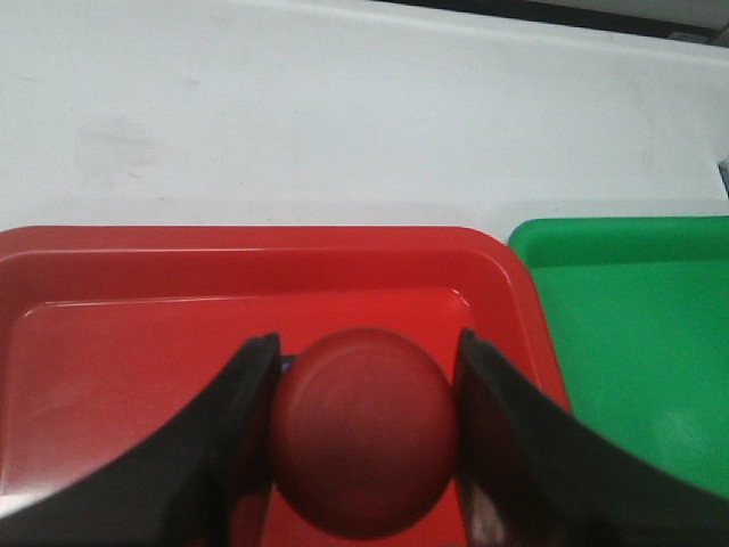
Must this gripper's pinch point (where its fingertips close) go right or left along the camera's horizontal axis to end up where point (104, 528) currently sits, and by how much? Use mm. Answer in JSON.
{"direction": "left", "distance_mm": 24}

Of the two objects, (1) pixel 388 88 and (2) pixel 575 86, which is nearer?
(1) pixel 388 88

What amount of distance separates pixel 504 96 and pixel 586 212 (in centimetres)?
9.6

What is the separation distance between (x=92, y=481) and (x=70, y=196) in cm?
23.3

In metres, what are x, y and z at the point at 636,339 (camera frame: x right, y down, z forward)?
(0.161, 0.053, 0.337)

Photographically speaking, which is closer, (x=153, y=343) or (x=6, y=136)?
(x=153, y=343)

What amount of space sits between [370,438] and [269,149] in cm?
23.8

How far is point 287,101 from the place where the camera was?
1.073ft

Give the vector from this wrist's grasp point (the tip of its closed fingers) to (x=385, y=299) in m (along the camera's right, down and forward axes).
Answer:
(0.011, -0.008, 0.173)

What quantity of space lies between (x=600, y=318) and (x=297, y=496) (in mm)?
283

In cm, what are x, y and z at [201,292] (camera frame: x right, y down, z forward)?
(-7.5, 1.9, 25.8)

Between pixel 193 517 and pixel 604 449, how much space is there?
5.0 cm

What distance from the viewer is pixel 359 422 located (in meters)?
0.095

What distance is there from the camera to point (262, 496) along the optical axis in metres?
0.099

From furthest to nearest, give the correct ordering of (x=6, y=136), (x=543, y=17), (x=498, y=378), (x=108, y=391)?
(x=543, y=17) > (x=6, y=136) > (x=108, y=391) > (x=498, y=378)

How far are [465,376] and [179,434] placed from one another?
5.1cm

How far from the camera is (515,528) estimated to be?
7.8cm

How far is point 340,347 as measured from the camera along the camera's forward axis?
0.101m

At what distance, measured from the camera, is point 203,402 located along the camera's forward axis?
0.086m

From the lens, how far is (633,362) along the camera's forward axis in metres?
0.329

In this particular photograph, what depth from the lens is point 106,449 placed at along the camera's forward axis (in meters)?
0.225

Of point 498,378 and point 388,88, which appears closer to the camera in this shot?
point 498,378

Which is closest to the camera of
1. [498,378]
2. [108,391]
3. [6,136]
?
[498,378]

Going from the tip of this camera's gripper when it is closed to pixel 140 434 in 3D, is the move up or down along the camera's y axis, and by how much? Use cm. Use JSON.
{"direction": "down", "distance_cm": 4.2}

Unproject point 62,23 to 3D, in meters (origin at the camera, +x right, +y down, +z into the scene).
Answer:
(-0.162, -0.122, 0.304)

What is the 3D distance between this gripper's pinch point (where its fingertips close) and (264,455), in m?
0.025

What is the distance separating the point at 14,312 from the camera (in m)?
0.227
